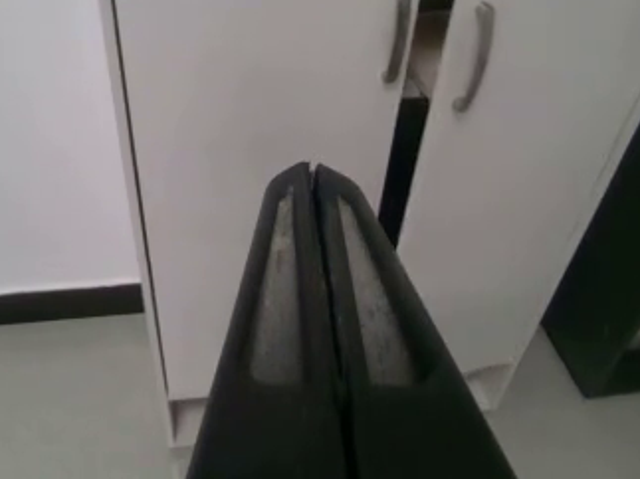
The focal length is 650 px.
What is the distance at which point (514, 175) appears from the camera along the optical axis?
738mm

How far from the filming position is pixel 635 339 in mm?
1091

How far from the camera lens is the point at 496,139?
696 mm

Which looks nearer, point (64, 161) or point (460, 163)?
point (460, 163)

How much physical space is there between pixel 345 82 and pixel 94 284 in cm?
70.8

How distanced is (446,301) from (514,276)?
0.09 meters

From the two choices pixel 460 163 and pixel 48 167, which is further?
pixel 48 167

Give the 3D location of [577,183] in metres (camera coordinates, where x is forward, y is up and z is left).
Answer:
(0.770, 0.065, -0.291)

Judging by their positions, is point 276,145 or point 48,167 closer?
point 276,145

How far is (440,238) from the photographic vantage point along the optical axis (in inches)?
31.13

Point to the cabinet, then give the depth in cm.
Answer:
[262,88], 58.3 cm

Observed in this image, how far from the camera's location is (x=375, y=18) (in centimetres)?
56.3

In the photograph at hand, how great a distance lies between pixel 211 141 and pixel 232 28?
11.6 cm

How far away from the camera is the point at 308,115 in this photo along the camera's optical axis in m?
0.62

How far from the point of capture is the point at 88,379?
3.568 feet

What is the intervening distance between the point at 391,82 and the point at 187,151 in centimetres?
20.2

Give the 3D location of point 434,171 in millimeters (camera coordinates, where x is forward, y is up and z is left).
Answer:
(711, 74, -121)

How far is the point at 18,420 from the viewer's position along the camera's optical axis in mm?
1026
